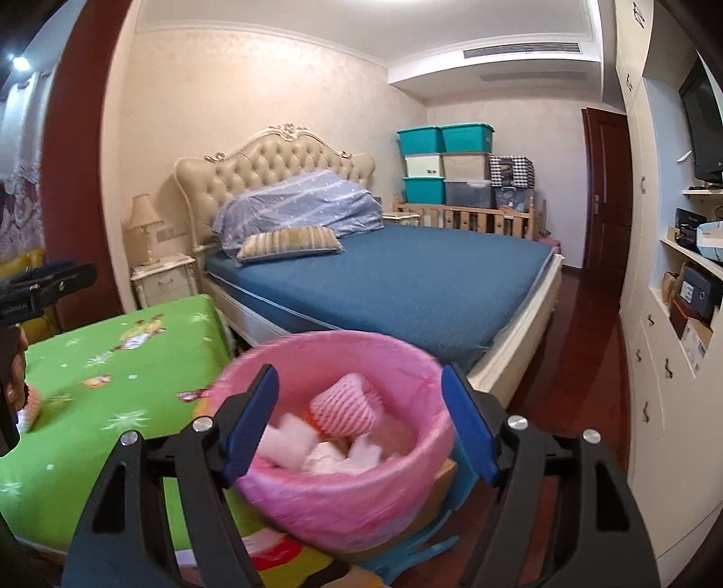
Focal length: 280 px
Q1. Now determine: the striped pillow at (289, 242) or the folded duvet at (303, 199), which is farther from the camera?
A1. folded duvet

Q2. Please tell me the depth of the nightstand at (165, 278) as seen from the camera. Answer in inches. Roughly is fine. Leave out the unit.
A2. 58

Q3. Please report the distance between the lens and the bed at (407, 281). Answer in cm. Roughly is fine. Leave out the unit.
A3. 99

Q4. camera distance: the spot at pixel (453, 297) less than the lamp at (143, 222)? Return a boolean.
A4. true

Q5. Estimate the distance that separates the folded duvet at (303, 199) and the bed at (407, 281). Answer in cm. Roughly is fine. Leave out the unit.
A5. 121

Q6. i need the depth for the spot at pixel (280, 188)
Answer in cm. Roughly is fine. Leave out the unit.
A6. 182

